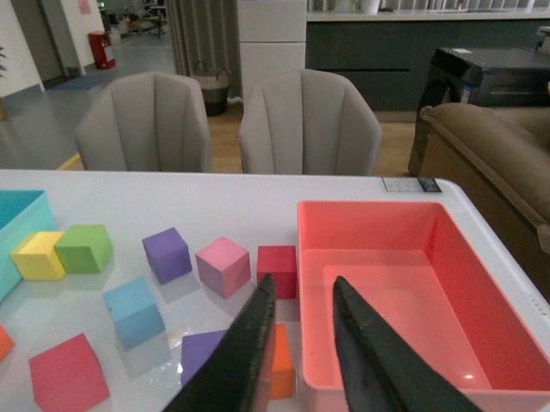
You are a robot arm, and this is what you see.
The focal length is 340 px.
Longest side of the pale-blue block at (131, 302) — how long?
0.083 metres
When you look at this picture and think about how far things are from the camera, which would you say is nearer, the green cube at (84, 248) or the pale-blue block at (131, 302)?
the pale-blue block
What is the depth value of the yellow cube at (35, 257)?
0.553 metres
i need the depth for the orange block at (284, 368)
0.383 metres
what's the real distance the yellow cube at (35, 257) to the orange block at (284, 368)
0.447 metres
